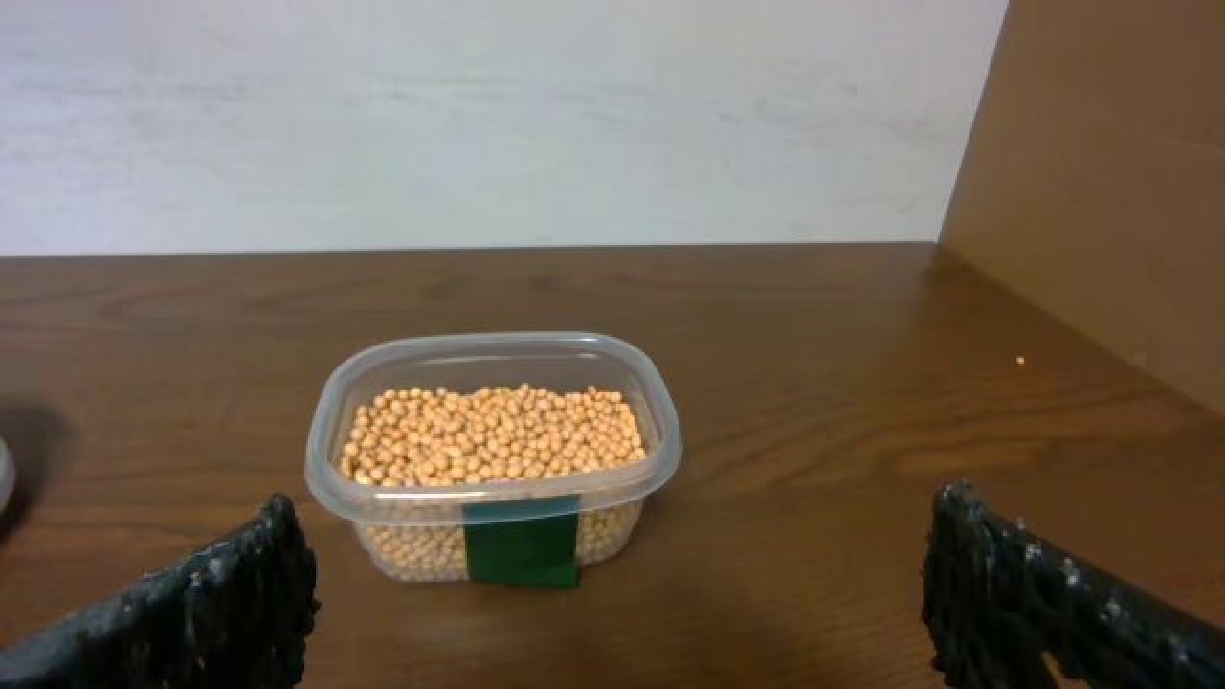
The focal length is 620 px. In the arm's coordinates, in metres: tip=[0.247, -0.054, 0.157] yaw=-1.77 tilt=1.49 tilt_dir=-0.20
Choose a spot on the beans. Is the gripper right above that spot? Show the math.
Beans: at (494, 431)
Spot straight below the gripper: below the picture
Gap right in the picture ≈ -0.049 m
Gap up in the picture ≈ 0.160 m
Picture right, in the arm's axes = (cos(yaw), sin(yaw)) = (cos(-1.77), sin(-1.77)) = (-0.198, -0.980)
Picture up, in the arm's axes = (-sin(yaw), cos(yaw)) = (0.980, -0.198)
Move = gap right · picture right + gap up · picture up = -0.049 · (-0.198, -0.980) + 0.160 · (0.980, -0.198) = (0.167, 0.016) m
Goal = tip + move = (0.247, -0.054) + (0.167, 0.016) = (0.414, -0.038) m
Distance to move = √(0.167² + 0.016²) = 0.168 m
Lined up (within 0.02 m)? 0.168 ≥ 0.02, so no
